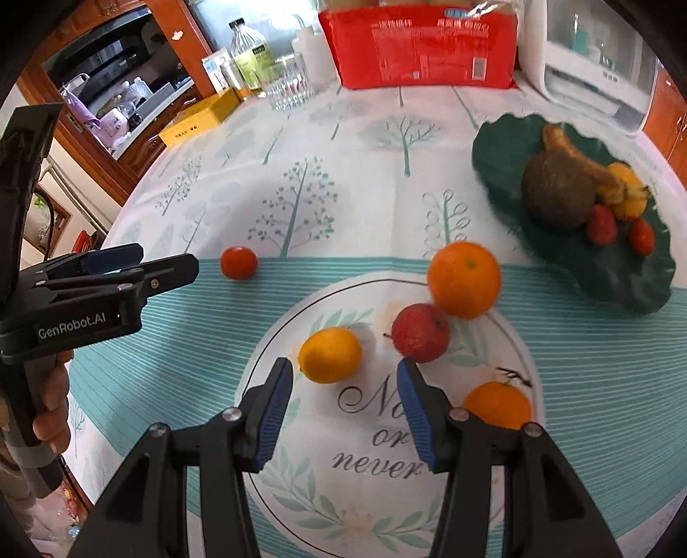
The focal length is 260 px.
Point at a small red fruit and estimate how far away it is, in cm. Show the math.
Pixel: (421, 334)
Edges: (420, 303), (420, 362)
Apparent size = 362 - 303 = 59 px
Real size: about 3.2 cm
Distance = focal length * real size / apparent size = 260 * 3.2 / 59 = 14.1 cm
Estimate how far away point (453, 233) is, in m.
0.18
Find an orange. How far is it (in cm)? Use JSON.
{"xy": [463, 274], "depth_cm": 13.0}
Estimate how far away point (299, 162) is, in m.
0.26
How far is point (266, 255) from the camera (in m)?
0.21
